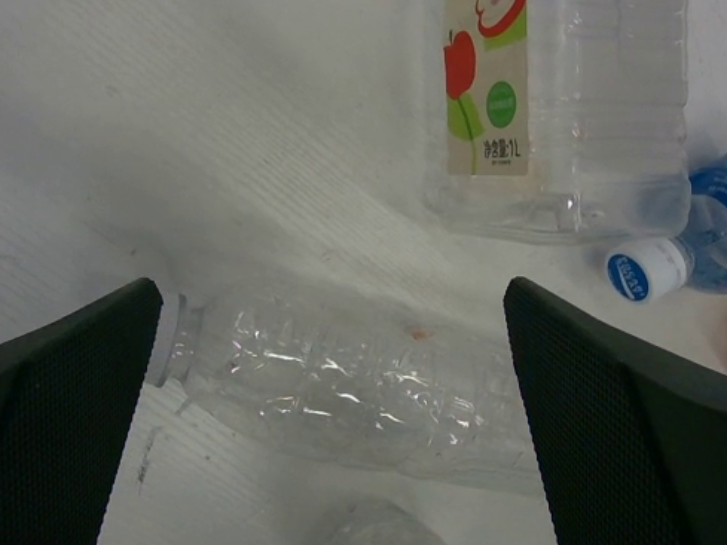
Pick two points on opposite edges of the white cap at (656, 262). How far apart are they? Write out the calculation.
Physical size ≈ 3.4 cm
Opposite edges: (614, 284), (682, 250)
Size in pixels = √((682 - 614)² + (284 - 250)²) = 76 px
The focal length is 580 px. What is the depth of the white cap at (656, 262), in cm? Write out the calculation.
Distance from the camera = focal length · physical size / size in pixels = 580 · 3.4 / 76 = 25.9 cm
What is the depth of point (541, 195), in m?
0.201
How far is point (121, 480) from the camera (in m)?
0.230
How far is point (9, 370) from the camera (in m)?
0.085
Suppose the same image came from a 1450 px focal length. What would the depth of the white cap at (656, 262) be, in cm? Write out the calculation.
Distance from the camera = focal length · physical size / size in pixels = 1450 · 3.4 / 76 = 64.9 cm
